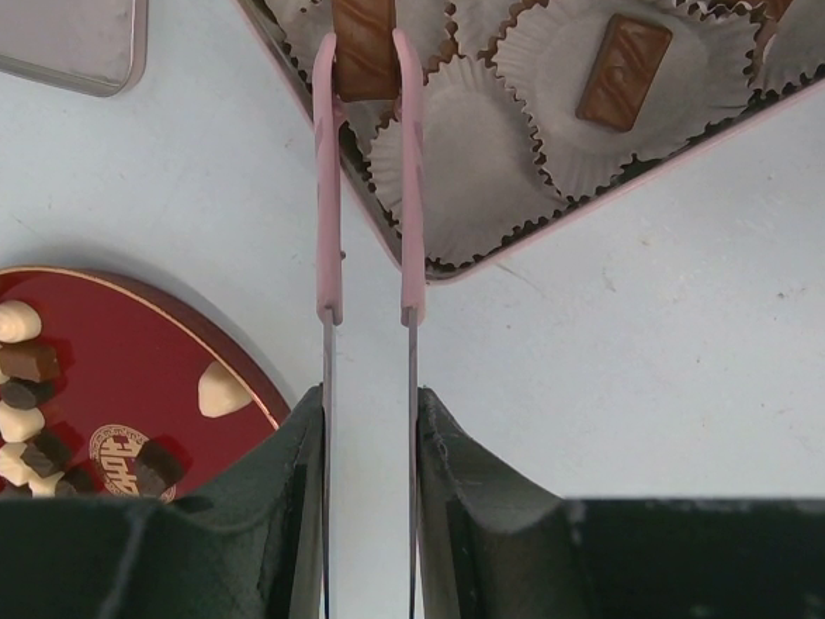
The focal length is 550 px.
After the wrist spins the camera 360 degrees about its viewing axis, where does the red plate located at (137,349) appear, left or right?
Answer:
left
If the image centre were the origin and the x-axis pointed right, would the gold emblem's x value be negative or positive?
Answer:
negative
